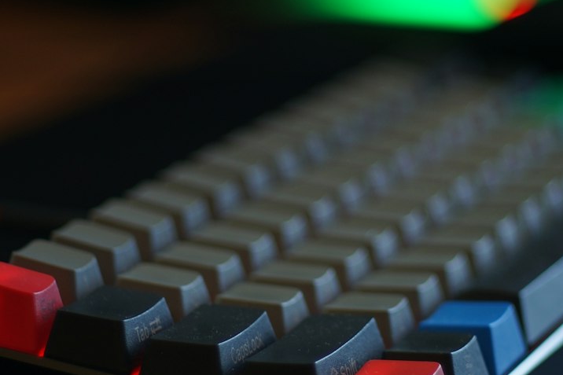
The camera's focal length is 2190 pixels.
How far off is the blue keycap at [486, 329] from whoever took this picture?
41.1 cm

